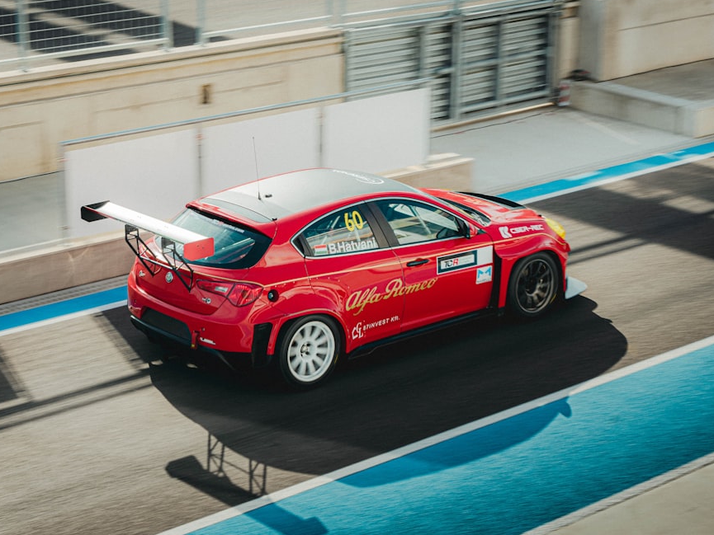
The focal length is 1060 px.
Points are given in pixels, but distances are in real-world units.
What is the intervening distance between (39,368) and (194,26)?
23.9ft

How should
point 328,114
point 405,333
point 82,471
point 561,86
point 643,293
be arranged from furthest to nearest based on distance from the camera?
1. point 561,86
2. point 328,114
3. point 643,293
4. point 405,333
5. point 82,471

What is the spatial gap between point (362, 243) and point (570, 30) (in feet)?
39.7

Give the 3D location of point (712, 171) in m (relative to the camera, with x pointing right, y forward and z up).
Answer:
(5.11, 15.13, 1.39)

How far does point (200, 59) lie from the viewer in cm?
1498

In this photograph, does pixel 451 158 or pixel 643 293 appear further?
pixel 451 158

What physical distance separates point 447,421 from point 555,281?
8.10 feet

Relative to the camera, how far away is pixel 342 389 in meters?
8.58

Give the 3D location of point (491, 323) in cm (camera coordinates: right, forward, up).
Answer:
(126, 991, -53)

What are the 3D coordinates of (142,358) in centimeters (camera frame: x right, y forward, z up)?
(-187, 921, -79)

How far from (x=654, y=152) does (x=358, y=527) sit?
11196mm

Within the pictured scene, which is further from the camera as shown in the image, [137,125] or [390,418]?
[137,125]

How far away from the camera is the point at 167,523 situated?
6.79 meters

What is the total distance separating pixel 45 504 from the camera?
7.01m

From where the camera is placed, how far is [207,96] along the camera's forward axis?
15183 millimetres

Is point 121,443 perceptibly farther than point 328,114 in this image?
No

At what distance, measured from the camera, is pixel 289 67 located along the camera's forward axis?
1594 cm

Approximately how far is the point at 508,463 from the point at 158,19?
9471 millimetres

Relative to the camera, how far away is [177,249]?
846 centimetres

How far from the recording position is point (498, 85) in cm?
1869

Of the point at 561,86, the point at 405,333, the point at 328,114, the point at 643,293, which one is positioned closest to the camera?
the point at 405,333

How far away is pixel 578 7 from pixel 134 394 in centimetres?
1355

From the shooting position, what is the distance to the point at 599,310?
10.2m
